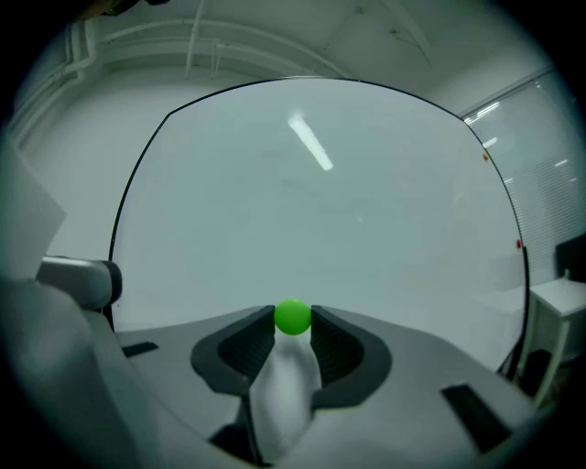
[request] What's the camera depth reading for the whiteboard seen at <320, 201>? Tell me briefly.
[reply] The camera is 15.9 cm from the whiteboard seen at <320, 201>.
[request] Which is the more faraway one, the green magnet seen at <293, 317> or the point at <334, 127>? Tell me briefly.
[reply] The point at <334, 127>, I'd say.
[request] Estimate the camera's range to the point at <377, 123>. Tell me briefly.
[reply] The depth is 19.7 cm.
[request] What's the 3D distance the whiteboard seen at <320, 201> to the point at <387, 262>? Tell me briefly.
[reply] Around 10.5 cm, point to point.
[request] What is the true 3D distance from the green magnet seen at <293, 317> to the point at <191, 275>? Tell me briefly.
[reply] The distance is about 13.6 cm.
[request] Camera-to-point at <387, 262> range? Tell me briefly.
[reply] Roughly 13.7 cm from the viewpoint.
